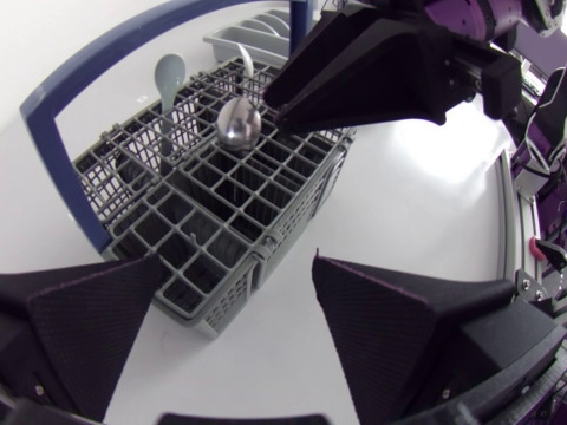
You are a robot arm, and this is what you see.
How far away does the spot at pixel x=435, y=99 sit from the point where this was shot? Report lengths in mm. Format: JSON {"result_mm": 97}
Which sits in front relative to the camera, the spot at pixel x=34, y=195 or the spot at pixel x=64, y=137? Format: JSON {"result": "spot at pixel x=34, y=195"}
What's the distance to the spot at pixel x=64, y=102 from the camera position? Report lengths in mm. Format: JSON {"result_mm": 63}
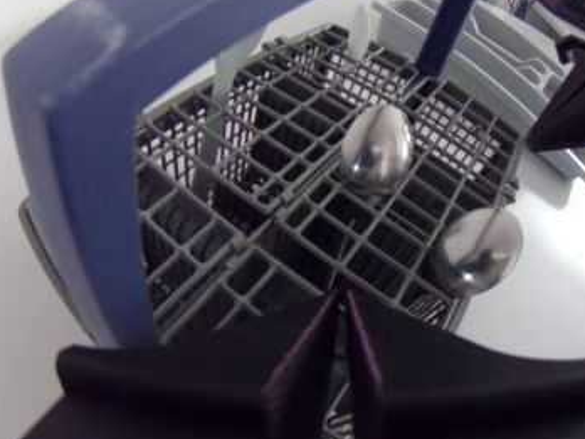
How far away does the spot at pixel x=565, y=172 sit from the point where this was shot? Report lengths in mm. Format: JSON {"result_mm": 371}
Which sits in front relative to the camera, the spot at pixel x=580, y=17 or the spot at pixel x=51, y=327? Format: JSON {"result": "spot at pixel x=51, y=327"}
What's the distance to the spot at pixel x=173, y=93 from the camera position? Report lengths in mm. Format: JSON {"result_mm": 336}
